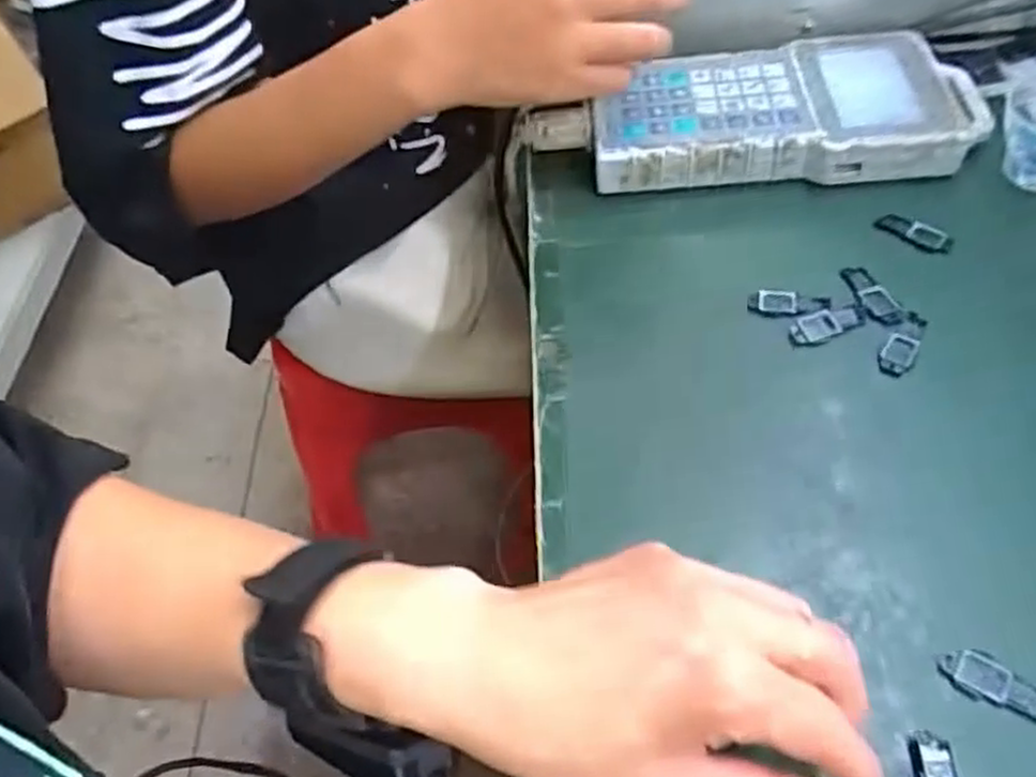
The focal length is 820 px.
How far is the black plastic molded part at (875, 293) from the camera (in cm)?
42.4
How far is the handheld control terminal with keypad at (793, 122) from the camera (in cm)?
49.8
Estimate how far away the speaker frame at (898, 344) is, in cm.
40.3
